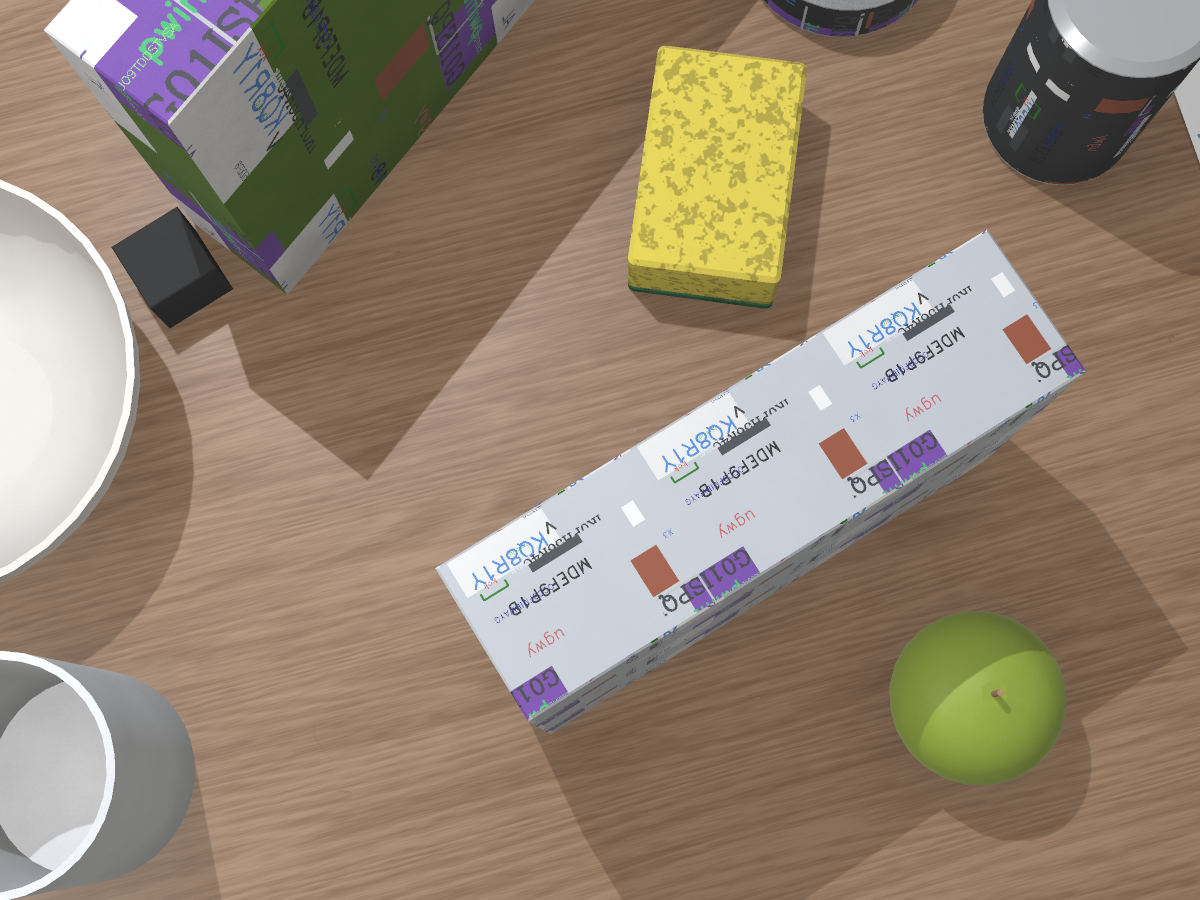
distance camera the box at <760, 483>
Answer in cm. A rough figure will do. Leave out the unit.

54

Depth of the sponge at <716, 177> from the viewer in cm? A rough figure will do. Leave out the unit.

69

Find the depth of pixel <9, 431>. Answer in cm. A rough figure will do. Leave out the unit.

71

